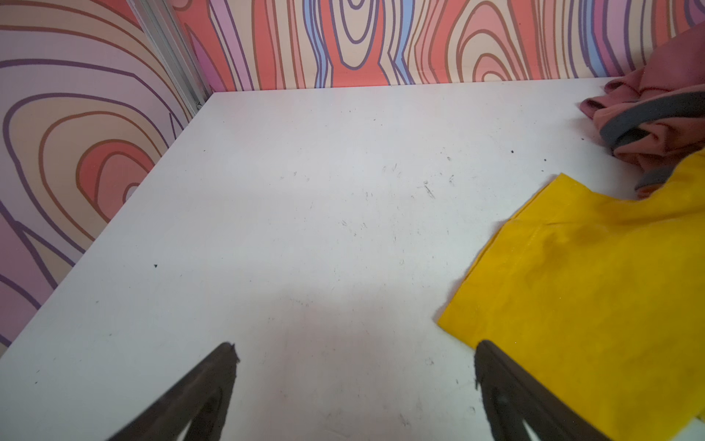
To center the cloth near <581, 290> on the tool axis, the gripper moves 14.4 cm right and 2.0 cm down.
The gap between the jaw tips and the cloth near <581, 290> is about 15.6 cm.
